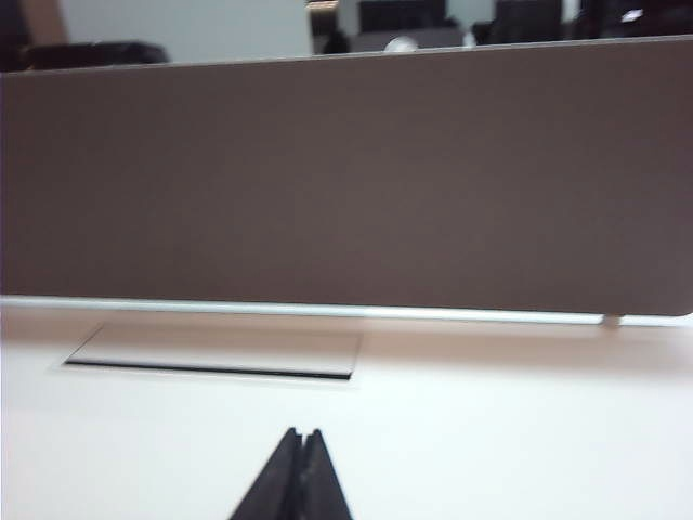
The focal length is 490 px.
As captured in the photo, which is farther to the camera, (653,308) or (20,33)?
(20,33)

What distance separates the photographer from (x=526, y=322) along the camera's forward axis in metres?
0.674

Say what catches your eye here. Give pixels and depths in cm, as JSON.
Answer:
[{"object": "hatch", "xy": [216, 352], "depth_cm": 62.8}]

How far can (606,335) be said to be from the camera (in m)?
0.643

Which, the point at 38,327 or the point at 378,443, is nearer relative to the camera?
the point at 378,443

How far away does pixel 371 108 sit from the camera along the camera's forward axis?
52.2 centimetres

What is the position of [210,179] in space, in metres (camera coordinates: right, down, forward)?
(-0.168, -0.094, 0.584)

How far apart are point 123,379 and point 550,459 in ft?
1.541

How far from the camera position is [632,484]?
429 mm

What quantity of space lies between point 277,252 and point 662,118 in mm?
448

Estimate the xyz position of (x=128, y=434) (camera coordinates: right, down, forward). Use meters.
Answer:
(-0.226, 0.177, 0.498)

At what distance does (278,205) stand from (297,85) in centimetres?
14.3

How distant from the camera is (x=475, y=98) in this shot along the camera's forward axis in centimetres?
50.6

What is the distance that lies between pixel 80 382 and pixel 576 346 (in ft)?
1.976

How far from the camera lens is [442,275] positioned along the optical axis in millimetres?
618

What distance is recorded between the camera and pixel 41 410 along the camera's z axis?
1.764 ft

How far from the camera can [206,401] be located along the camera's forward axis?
539 mm

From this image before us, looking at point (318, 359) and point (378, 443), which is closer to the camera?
point (378, 443)
